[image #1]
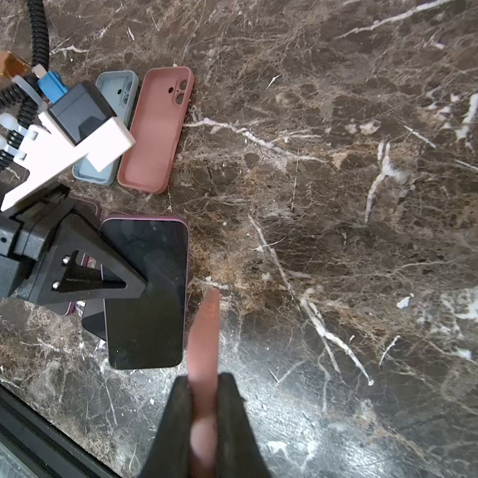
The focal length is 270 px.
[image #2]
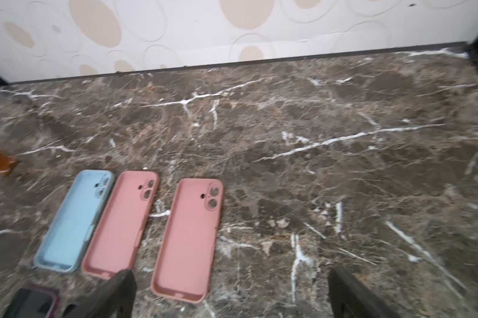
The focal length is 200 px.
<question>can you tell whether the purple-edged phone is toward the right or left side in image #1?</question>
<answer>left</answer>
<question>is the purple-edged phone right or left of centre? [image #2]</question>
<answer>left</answer>
